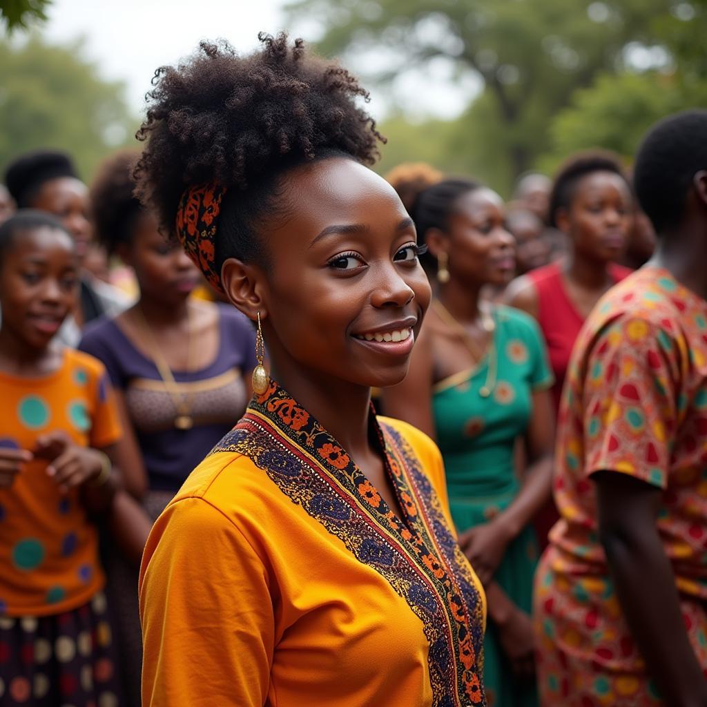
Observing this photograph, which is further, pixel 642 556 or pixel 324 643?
pixel 642 556

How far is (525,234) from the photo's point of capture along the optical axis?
7578mm

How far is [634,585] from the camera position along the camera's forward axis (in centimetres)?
223

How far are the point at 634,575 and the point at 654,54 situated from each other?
2799cm

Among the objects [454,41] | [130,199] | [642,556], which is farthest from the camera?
[454,41]

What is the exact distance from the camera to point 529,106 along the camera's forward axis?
31.9 metres

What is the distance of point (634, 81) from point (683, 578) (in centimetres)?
1591

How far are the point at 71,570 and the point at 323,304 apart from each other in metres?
1.93

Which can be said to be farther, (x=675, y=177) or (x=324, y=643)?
(x=675, y=177)

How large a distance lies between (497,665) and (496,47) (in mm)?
31558

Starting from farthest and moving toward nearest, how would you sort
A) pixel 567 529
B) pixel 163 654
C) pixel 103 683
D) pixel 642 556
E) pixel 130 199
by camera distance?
pixel 130 199, pixel 103 683, pixel 567 529, pixel 642 556, pixel 163 654

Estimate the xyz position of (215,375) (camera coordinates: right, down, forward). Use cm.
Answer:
(-57, 9, 362)

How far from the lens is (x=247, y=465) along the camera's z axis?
5.33ft

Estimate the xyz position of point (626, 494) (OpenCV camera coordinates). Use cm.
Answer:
(70, 36, 224)

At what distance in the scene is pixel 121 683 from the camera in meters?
3.21

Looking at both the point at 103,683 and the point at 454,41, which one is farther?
the point at 454,41

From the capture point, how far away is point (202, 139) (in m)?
1.67

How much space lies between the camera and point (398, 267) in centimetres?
172

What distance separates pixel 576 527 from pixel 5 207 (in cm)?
427

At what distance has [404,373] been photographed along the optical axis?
5.49 feet

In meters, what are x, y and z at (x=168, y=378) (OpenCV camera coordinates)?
(-0.75, 0.10, 3.51)

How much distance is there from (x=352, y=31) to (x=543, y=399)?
3238cm

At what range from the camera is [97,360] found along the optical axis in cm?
339
